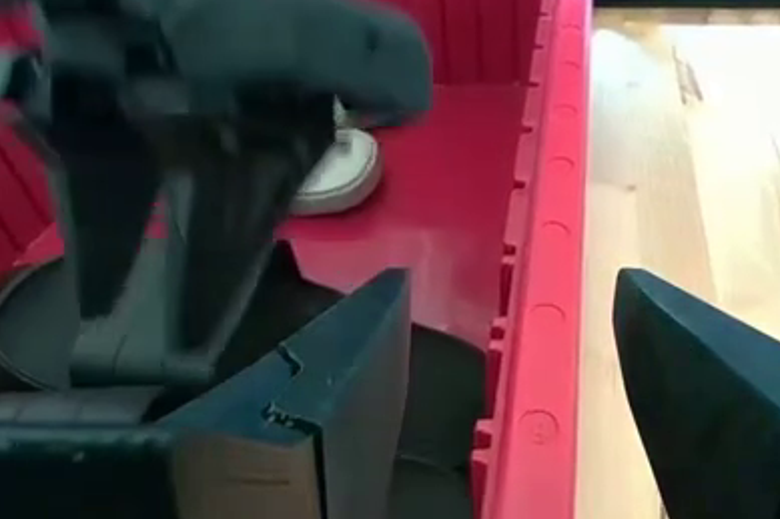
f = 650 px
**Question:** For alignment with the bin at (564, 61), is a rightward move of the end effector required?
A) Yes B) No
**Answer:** A

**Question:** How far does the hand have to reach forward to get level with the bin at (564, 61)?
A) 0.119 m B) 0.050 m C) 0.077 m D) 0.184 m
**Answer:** D

